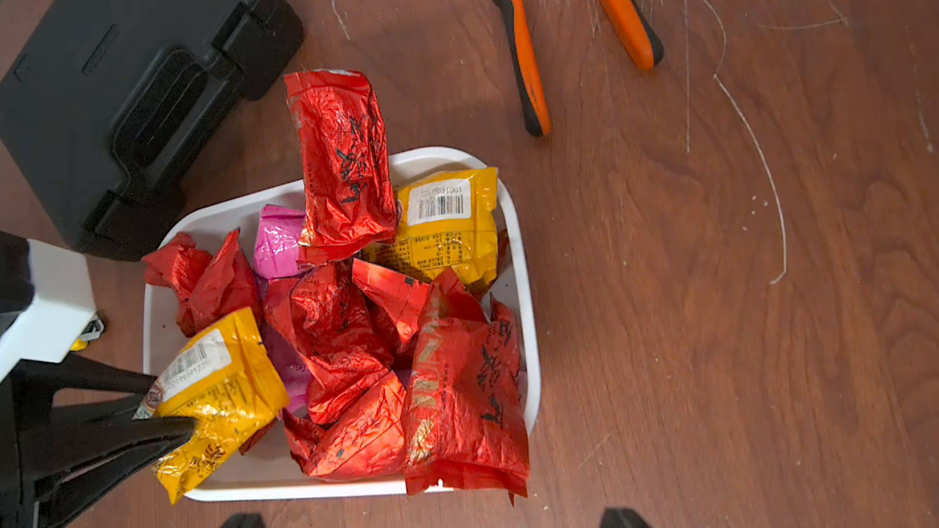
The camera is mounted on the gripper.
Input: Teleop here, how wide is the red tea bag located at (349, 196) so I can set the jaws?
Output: ~1.8in
